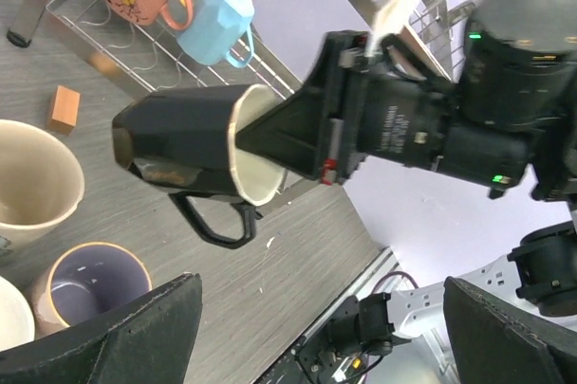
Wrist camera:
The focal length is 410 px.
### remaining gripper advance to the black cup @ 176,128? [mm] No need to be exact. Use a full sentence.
The black cup @ 176,128 lies ahead of the gripper tips, along the gripper axis, by 141 millimeters.

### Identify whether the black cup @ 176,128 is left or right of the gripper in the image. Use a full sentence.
Relative to my fingers, the black cup @ 176,128 is on my left.

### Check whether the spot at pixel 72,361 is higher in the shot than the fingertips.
No.

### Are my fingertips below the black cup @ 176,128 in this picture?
Yes.

